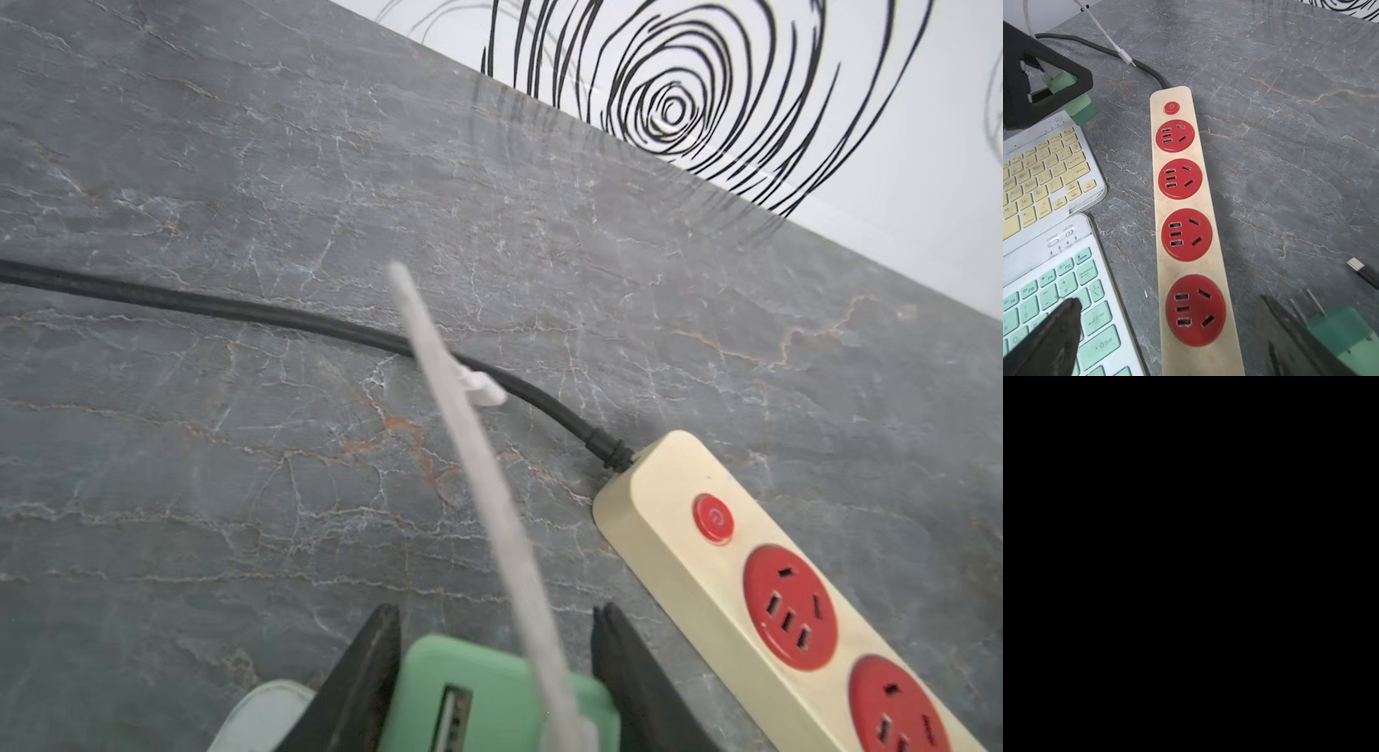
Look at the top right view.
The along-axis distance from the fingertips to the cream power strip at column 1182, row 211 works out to 0.073m.
